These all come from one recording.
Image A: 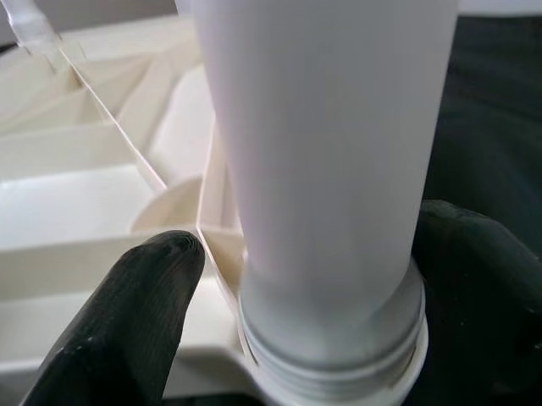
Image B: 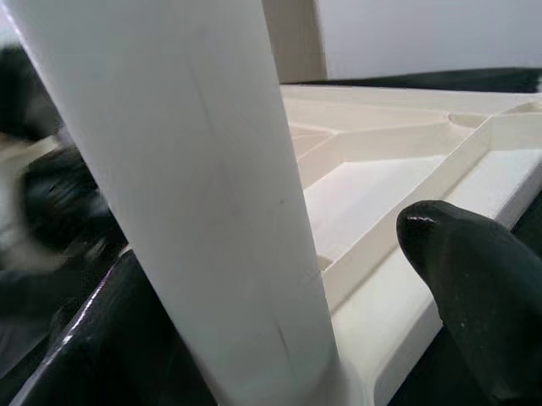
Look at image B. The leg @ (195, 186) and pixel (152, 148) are 0.9 centimetres apart.
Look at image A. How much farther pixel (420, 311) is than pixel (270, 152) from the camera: 2.5 centimetres.
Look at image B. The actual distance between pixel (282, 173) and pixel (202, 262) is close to 2.1 centimetres.
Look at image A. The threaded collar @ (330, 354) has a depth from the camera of 7.4 centimetres.
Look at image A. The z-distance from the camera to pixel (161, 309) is 6.8 centimetres.
